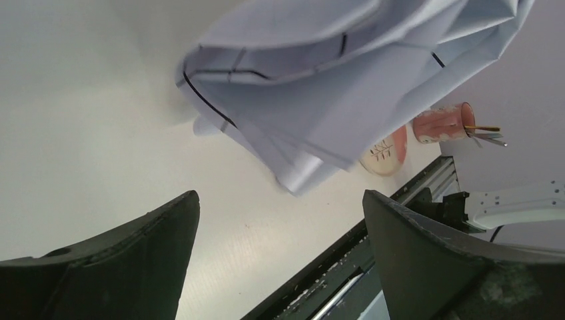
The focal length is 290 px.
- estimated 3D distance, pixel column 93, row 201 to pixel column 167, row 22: 0.23 meters.
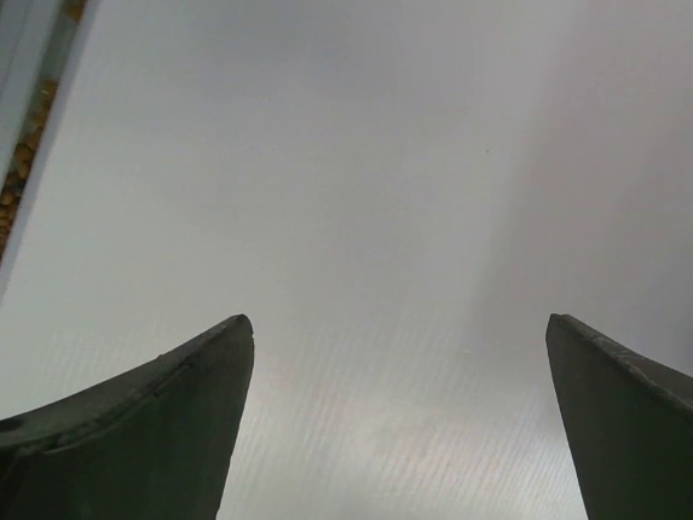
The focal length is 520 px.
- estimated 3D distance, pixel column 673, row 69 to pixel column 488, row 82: 0.11 meters.
